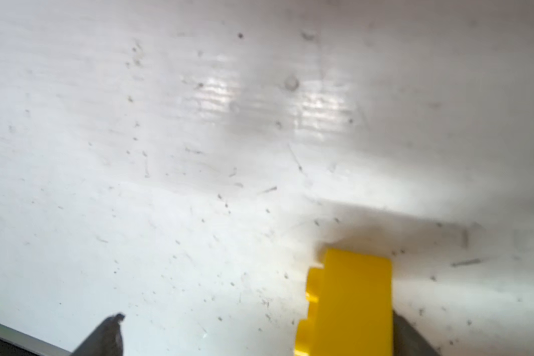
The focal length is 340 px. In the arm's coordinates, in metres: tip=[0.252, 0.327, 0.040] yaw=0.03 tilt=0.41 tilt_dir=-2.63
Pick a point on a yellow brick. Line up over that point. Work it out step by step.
Yellow brick: at (349, 340)
Spot straight below the gripper: (280, 251)
Error right in the picture ≈ 0.024 m
Error up in the picture ≈ 0.008 m (measured in the arm's xy plane; from this camera angle, the point appears below the landing spot)
Picture right, in the arm's axes = (cos(yaw), sin(yaw)) = (cos(0.03), sin(0.03)) = (1.000, 0.030)
Picture up, in the arm's axes = (-sin(yaw), cos(yaw)) = (-0.030, 1.000)
Move = error right × picture right + error up × picture up = 0.024 × (1.000, 0.030) + 0.008 × (-0.030, 1.000) = (0.024, 0.009) m
New position = tip + move = (0.252, 0.327) + (0.024, 0.009) = (0.276, 0.336) m
Length of the move = √(0.024² + 0.009²) = 0.026 m
Lined up already (within 0.02 m)? 0.026 ≥ 0.02, so no
